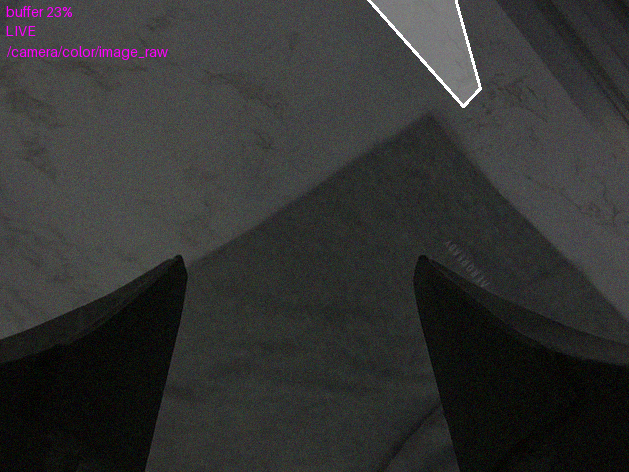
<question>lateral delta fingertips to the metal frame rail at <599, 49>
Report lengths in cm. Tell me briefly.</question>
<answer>17.6 centimeters to the right, more or less.</answer>
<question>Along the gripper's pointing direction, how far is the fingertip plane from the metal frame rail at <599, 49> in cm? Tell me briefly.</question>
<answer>15.0 centimeters or so.</answer>
